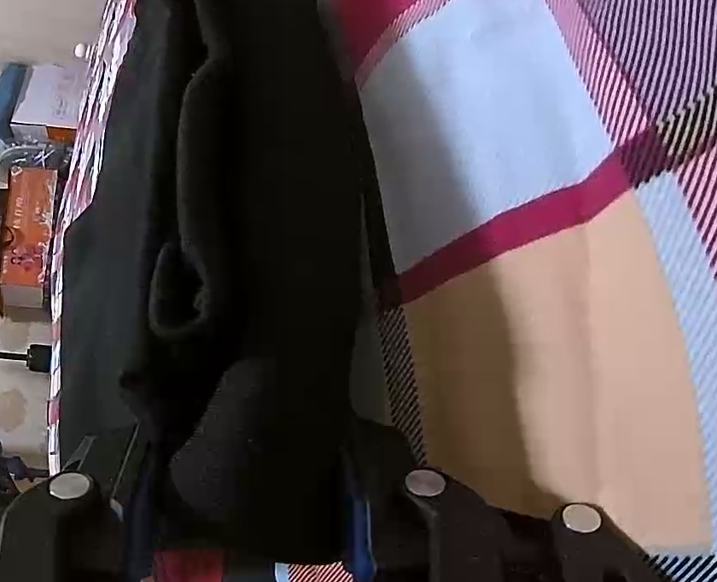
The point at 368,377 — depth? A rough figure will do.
The depth of the point at 368,377 is 13 cm.
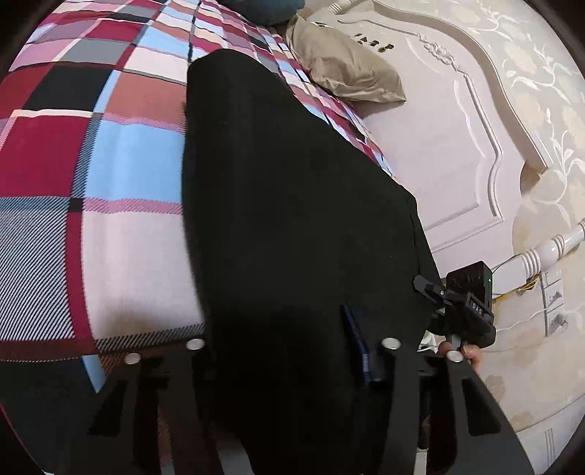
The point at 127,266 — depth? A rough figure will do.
The depth of the point at 127,266 is 8 cm.
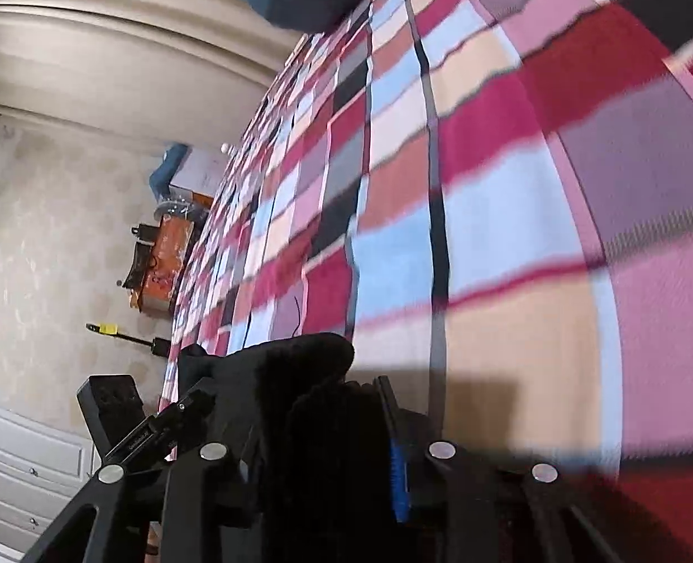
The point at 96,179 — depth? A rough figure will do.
The depth of the point at 96,179 is 191 cm.
